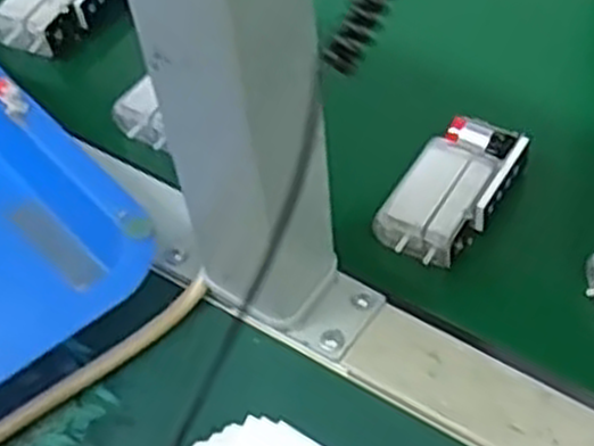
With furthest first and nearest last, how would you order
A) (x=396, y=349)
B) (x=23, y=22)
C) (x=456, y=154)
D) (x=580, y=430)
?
(x=23, y=22) > (x=456, y=154) > (x=396, y=349) > (x=580, y=430)

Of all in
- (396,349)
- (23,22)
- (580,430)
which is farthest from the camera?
(23,22)

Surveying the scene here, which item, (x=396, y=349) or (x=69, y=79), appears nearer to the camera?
(x=396, y=349)

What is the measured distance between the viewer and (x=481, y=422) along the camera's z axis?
13.97 inches

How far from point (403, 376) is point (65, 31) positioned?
0.279 metres

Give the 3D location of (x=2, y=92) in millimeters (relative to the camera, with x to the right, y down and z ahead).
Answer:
(-136, -59, 453)

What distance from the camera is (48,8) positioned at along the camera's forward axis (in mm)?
520

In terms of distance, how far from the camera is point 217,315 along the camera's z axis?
1.305ft

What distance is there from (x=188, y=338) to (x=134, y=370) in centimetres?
2.6

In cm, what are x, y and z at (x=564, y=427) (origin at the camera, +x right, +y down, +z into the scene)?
(10.8, 8.2, 34.7)

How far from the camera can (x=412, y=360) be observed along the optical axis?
376mm

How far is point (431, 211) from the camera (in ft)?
1.342

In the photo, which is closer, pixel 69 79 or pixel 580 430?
pixel 580 430

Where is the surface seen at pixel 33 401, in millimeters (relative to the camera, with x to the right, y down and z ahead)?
(-106, 73, 376)

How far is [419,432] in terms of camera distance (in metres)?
0.357

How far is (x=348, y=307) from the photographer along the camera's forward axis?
1.287ft

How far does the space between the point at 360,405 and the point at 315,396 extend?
19 mm

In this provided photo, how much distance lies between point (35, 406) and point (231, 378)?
79 mm

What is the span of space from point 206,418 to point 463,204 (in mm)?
147

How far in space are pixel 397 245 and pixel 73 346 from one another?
14.7cm

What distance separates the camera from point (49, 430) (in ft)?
1.223

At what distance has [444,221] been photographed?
0.401 metres
